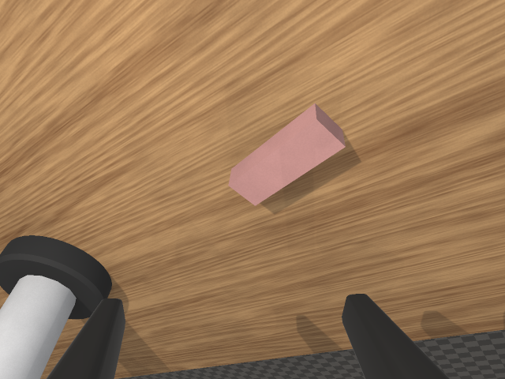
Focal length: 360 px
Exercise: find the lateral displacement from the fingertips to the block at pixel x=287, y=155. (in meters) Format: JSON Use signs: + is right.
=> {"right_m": 0.03}
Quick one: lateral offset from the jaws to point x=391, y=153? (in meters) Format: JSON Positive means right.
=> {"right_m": 0.08}
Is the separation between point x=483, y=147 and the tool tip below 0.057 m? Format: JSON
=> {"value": false}
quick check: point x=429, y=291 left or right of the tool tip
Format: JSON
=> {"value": "right"}
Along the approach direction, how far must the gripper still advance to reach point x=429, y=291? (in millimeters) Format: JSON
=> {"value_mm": 82}
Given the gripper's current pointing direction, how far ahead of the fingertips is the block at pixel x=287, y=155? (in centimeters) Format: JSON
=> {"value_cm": 6}
